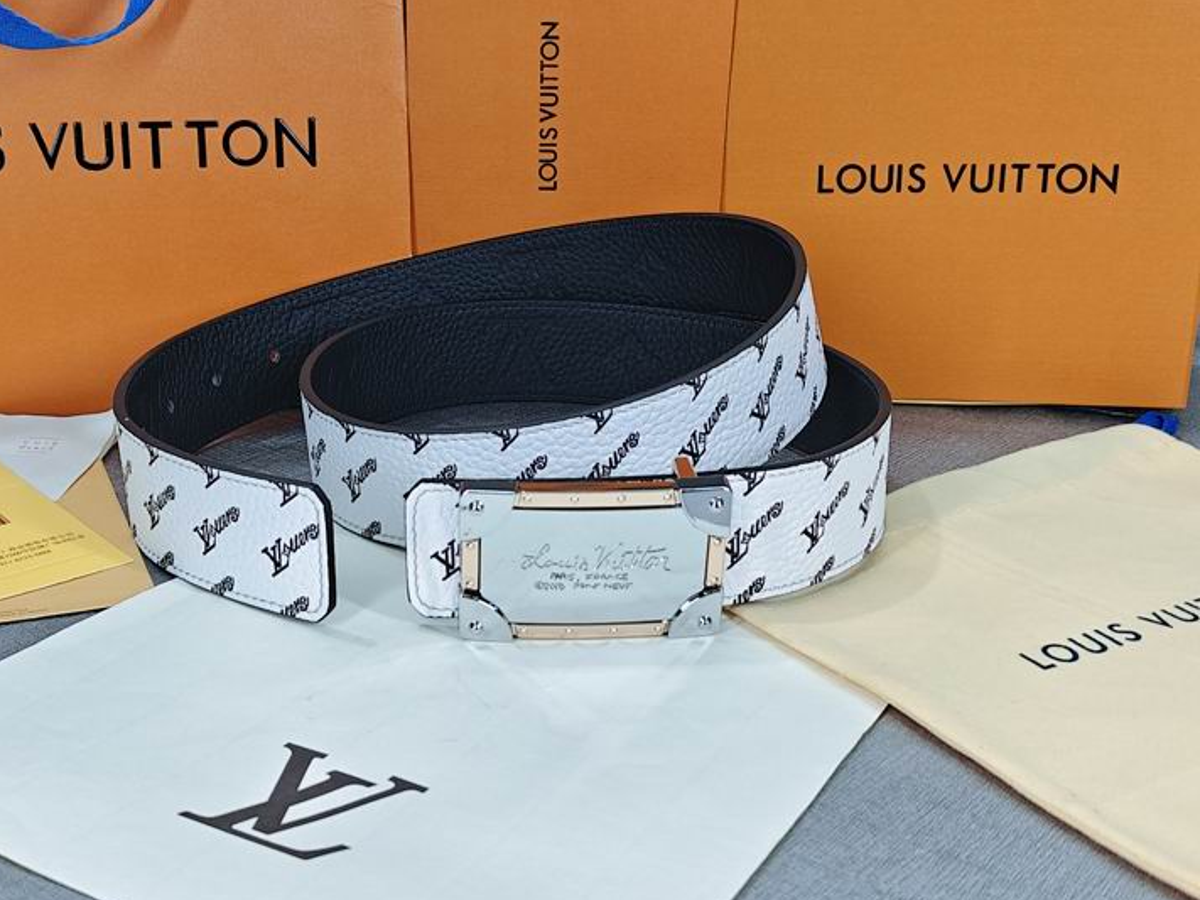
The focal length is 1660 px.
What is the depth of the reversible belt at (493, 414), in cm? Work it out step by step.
Endpoints: (120, 458), (890, 399)
True span ≈ 25.0 cm
Span in the image = √((890 - 120)² + (458 - 399)²) = 772 px
Distance = focal length × true span / span in the image = 1660 × 25.0 / 772 = 53.8 cm
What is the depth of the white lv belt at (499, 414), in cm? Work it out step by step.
Endpoints: (116, 453), (891, 399)
True span ≈ 25.2 cm
Span in the image = √((891 - 116)² + (453 - 399)²) = 777 px
Distance = focal length × true span / span in the image = 1660 × 25.2 / 777 = 53.8 cm
